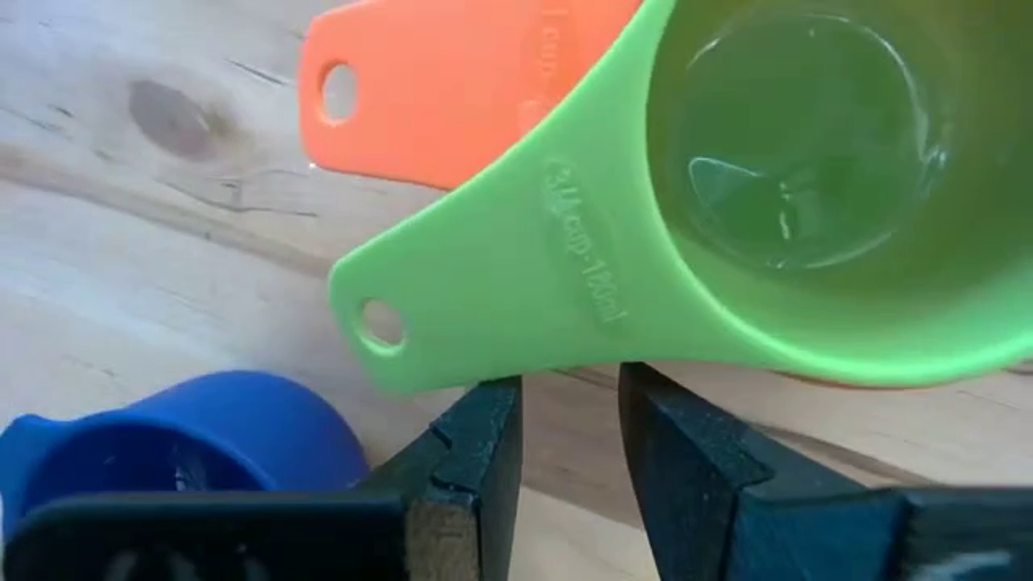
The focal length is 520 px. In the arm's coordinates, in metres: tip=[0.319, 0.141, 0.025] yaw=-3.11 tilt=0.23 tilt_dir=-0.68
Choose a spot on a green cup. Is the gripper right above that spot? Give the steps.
Green cup: at (775, 212)
Where the gripper would land: (587, 332)
Offset right in the image ≈ 0.044 m
Offset up in the image ≈ 0.034 m
Image right, in the arm's axes = (cos(yaw), sin(yaw)) = (cos(-3.11), sin(-3.11)) = (-1.000, -0.032)
Image up, in the arm's axes = (-sin(yaw), cos(yaw)) = (0.032, -1.000)
Move = offset right * image right + offset up * image up = 0.044 * (-1.000, -0.032) + 0.034 * (0.032, -1.000) = (-0.043, -0.035) m
New position = tip + move = (0.319, 0.141) + (-0.043, -0.035) = (0.276, 0.106) m
Length of the move = sqrt((-0.043)^2 + (-0.035)^2) = 0.055 m
Lined up (within 0.02 m)? 0.055 >= 0.02, so no
